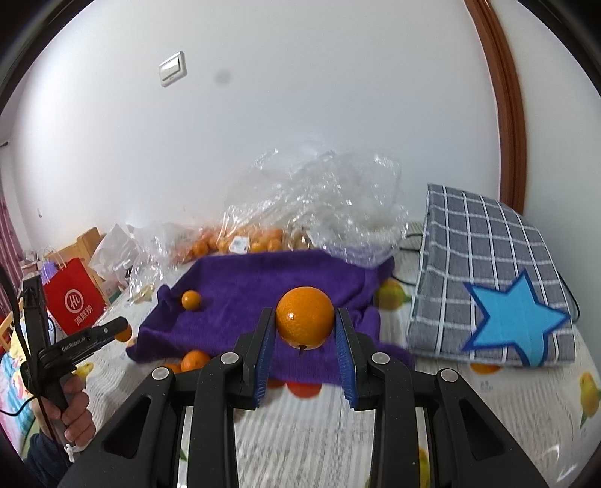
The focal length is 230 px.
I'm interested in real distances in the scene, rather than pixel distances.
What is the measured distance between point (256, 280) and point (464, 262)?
1.104 ft

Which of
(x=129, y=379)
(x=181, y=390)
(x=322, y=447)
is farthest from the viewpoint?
(x=129, y=379)

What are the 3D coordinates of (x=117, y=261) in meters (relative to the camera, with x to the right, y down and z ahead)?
(-0.593, 0.018, 0.555)

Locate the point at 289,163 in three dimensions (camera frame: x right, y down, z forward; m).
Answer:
(-0.034, -0.210, 0.493)

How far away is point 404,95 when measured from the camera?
37.3 cm

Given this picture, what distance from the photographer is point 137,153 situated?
54.3 cm

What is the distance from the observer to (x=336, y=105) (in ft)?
1.365

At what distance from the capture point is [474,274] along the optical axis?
0.841 feet

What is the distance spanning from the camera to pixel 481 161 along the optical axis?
15.60 inches

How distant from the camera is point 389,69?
0.349m

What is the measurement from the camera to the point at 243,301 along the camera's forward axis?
35.2 centimetres

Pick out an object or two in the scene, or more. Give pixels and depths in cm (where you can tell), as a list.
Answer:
- blue star (517, 318)
- small orange (191, 299): 33.7 cm
- red paper bag (75, 300)

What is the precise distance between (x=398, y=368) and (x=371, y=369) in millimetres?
10

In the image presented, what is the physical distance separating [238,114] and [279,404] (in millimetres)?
565

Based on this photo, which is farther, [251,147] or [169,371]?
[251,147]

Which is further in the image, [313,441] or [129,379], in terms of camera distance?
[129,379]

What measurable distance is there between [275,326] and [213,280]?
0.340 metres

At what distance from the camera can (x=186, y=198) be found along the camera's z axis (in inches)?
23.52
